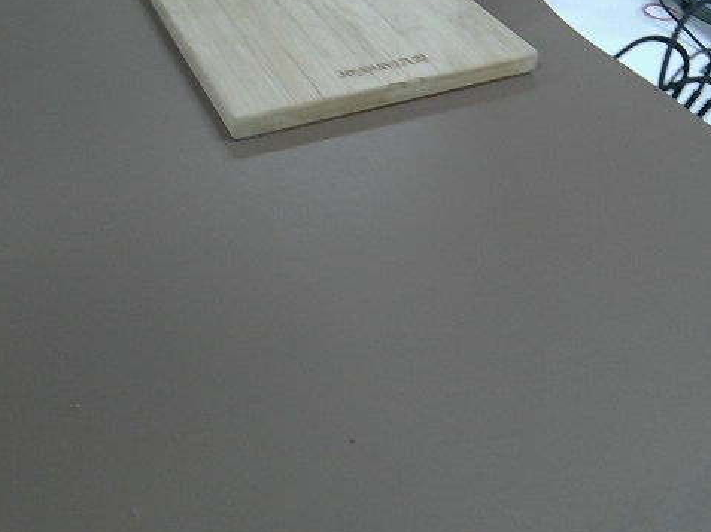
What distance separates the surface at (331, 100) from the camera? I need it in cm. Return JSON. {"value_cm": 46.5}
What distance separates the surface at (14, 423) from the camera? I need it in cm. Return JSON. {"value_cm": 29.8}
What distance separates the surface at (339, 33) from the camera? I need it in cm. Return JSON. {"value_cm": 52.5}
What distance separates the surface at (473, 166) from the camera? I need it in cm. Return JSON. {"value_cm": 44.7}
